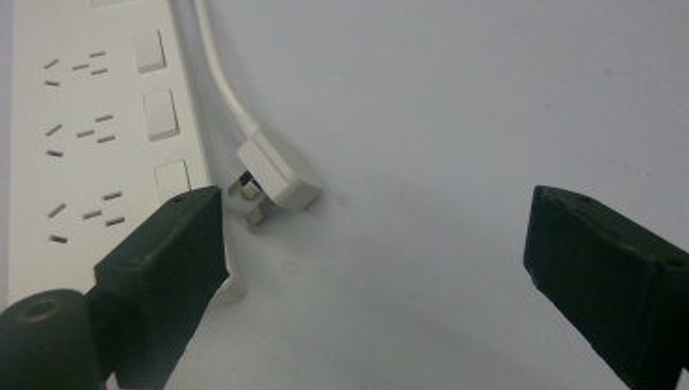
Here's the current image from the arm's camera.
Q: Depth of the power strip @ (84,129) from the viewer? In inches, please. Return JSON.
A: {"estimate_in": 7.5}
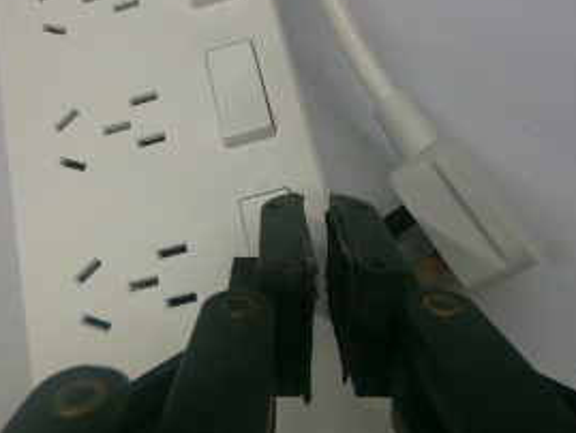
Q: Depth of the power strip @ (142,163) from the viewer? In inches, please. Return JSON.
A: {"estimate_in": 4.9}
